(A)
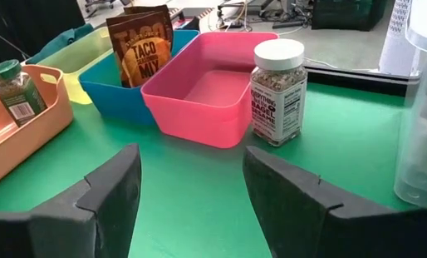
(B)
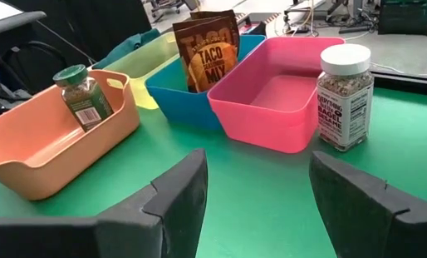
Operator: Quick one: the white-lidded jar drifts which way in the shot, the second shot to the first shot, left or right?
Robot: left
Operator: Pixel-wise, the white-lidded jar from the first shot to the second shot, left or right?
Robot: right
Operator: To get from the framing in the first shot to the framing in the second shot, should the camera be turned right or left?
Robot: left
